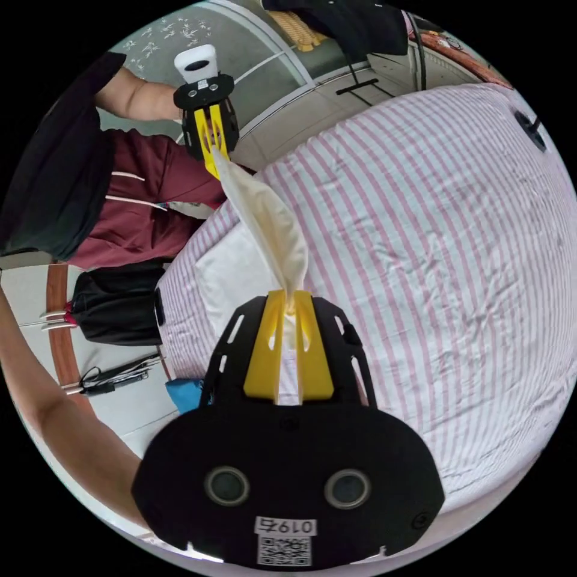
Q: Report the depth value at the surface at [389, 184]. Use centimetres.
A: Around 27.2 centimetres.
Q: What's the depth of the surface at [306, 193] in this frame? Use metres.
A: Around 0.352 metres.
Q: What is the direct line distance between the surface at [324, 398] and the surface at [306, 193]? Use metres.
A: Around 0.401 metres.
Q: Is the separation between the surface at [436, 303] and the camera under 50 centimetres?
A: Yes.
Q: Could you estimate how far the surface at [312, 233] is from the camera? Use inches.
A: Around 14.1 inches.
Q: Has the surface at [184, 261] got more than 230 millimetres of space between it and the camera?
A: Yes.
